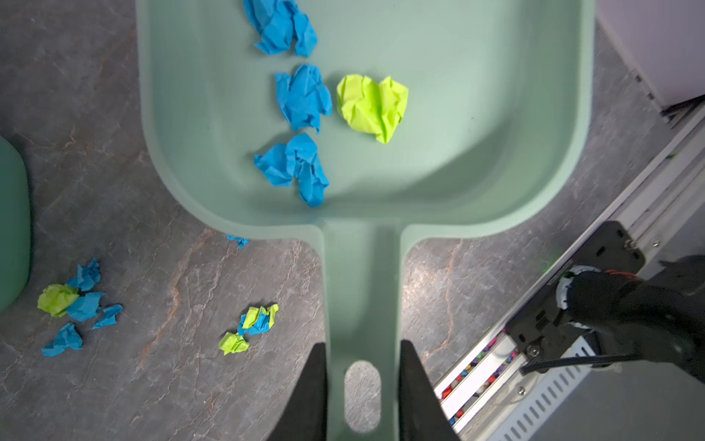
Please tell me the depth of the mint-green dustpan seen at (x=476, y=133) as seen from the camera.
It's roughly 10.5 cm from the lens.
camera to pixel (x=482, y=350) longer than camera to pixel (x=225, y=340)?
yes
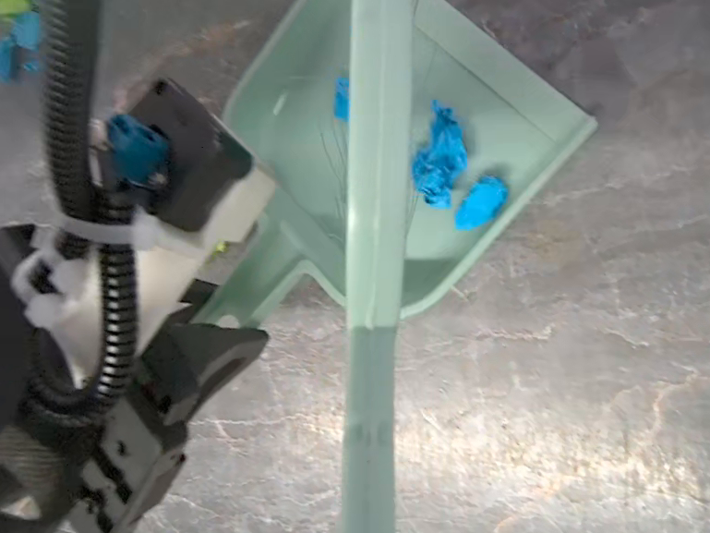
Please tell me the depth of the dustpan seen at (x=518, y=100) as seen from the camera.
It's roughly 27.2 cm from the lens.
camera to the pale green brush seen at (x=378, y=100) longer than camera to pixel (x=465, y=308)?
no
